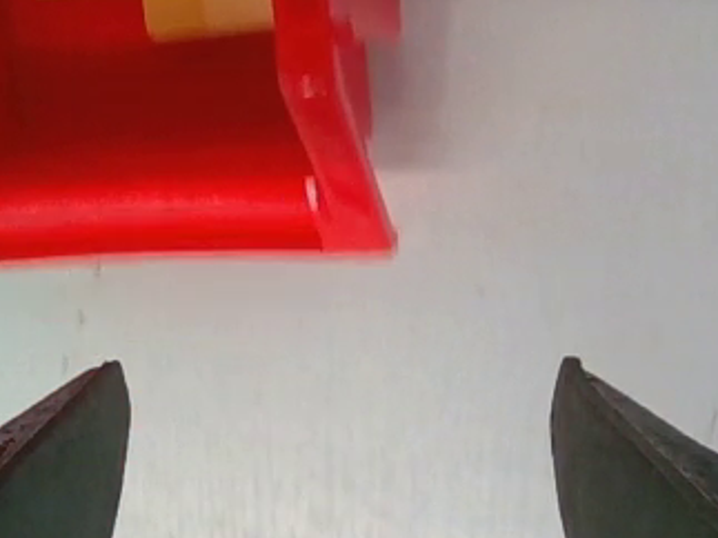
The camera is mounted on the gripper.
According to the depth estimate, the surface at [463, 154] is 9.6 inches from the camera.
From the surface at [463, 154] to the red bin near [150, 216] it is 3.1 inches.
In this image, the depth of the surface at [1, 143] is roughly 9.8 inches.
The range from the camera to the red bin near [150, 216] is 8.7 inches.
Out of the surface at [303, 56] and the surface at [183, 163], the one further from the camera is the surface at [183, 163].
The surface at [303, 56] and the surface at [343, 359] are 4.3 inches apart.
